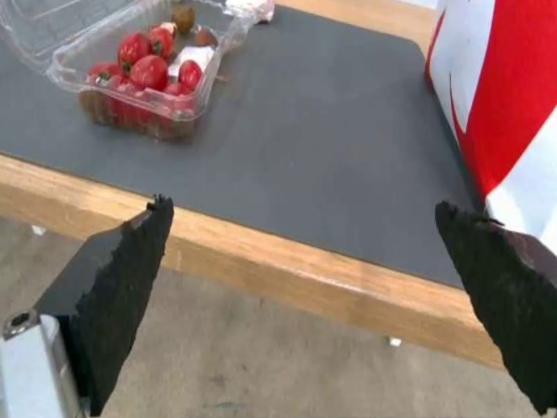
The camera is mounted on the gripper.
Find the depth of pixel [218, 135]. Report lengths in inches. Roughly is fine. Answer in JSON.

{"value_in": 10}

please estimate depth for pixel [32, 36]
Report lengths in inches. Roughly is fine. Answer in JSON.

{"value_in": 12}

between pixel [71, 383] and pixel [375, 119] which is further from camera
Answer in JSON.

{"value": "pixel [375, 119]"}

